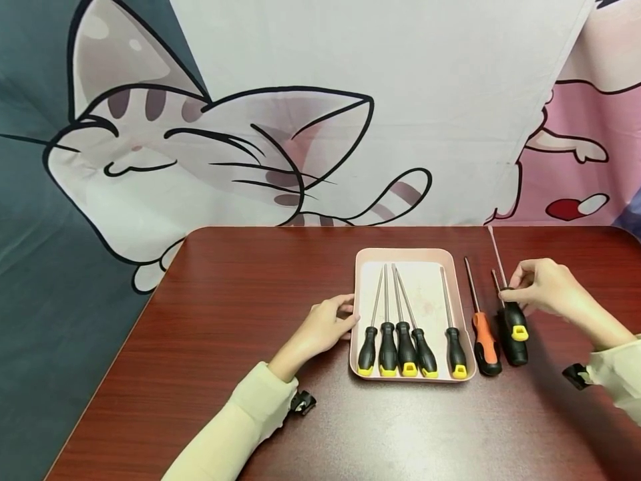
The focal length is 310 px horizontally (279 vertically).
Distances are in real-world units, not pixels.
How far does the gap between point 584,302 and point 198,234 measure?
2.472 ft

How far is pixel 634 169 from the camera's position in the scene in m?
0.467

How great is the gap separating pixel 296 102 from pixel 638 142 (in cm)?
53.0

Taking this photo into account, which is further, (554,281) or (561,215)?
(561,215)

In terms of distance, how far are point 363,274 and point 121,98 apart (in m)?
0.508

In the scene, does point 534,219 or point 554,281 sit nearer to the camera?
point 554,281

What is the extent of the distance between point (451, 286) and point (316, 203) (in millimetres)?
333

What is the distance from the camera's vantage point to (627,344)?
0.954ft

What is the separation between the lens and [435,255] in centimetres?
63.2

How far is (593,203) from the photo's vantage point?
1.931 ft

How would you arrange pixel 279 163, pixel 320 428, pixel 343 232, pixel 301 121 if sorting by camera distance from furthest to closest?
pixel 343 232, pixel 279 163, pixel 301 121, pixel 320 428

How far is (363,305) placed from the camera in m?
0.565

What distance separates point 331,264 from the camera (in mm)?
666

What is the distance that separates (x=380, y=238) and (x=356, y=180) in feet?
0.580

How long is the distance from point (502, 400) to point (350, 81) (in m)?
0.559

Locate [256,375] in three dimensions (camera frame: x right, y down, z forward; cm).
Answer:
(-8.0, 18.9, 40.6)

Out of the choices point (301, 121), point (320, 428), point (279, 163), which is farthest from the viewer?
point (279, 163)

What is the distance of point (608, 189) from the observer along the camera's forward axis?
0.561 m

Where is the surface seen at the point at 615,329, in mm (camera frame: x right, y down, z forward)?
(322, 108, 307)

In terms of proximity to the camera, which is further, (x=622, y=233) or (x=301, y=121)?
(x=622, y=233)

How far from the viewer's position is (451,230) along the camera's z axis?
0.702 meters

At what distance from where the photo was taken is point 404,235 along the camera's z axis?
0.708 meters

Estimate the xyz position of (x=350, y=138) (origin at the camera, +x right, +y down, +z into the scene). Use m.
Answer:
(0.051, -0.192, 0.526)
